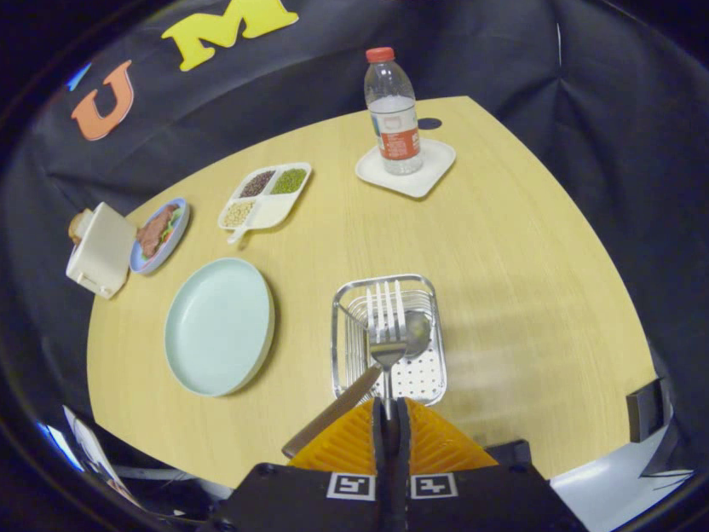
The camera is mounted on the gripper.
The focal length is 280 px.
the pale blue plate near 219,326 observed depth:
34.1 cm.
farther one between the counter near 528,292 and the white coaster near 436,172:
The white coaster.
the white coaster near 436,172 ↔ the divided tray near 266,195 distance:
28.5 cm.
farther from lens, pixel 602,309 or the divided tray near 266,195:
The divided tray near 266,195.
